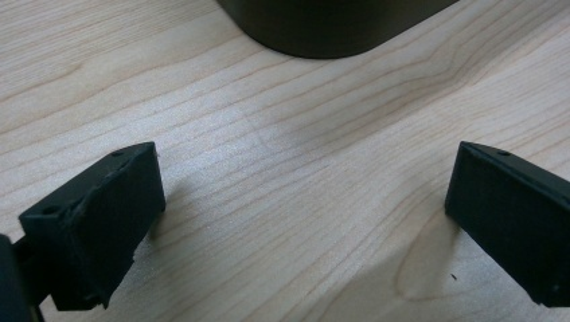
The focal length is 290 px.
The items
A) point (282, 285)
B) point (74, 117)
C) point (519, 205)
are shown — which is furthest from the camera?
point (74, 117)

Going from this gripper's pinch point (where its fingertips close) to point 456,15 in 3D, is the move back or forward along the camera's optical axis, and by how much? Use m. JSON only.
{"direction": "forward", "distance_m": 0.020}

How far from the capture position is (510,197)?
64 mm

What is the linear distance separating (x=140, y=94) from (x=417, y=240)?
0.369 ft

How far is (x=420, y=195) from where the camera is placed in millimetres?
99

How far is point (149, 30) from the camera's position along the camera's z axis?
12.4 cm

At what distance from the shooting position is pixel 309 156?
104 mm

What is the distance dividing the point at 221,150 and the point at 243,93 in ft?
0.084

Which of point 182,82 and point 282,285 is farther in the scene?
point 182,82

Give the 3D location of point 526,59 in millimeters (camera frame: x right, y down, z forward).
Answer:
(102, -43, 122)

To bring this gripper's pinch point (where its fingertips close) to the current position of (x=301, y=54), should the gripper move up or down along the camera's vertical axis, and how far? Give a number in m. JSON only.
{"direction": "up", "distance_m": 0.045}

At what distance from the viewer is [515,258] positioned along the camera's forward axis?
0.211 feet

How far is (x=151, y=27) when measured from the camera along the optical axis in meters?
0.125

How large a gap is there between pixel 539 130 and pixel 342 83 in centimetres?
7.6

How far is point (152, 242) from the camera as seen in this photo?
92 millimetres

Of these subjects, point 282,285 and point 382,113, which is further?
point 382,113

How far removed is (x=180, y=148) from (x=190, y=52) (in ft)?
0.142

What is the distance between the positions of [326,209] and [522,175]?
0.053 metres

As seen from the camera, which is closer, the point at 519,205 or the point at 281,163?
the point at 519,205

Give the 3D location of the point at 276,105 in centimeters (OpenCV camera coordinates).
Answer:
(-0.3, -2.1, 11.1)

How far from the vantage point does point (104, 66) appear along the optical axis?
4.59 inches

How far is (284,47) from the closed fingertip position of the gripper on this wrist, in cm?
4.9

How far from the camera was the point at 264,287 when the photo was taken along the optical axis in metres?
0.087

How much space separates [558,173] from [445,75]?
53mm

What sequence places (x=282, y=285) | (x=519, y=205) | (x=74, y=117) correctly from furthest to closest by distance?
(x=74, y=117) → (x=282, y=285) → (x=519, y=205)

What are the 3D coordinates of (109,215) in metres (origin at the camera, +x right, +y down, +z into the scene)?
(-0.038, 0.012, 0.063)

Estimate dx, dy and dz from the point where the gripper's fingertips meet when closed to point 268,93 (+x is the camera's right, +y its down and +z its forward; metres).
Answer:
(-0.016, -0.028, 0.002)
